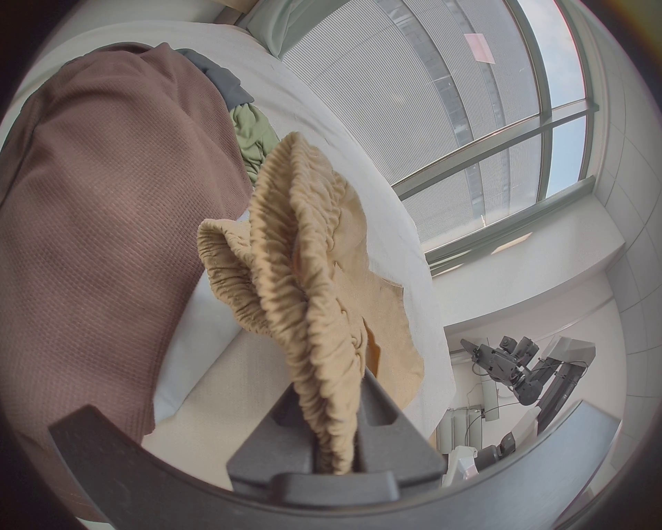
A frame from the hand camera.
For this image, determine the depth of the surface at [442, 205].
about 148.9 cm
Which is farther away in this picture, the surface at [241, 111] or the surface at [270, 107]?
the surface at [270, 107]
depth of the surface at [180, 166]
about 8.9 cm
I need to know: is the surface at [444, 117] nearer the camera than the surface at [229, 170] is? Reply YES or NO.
NO
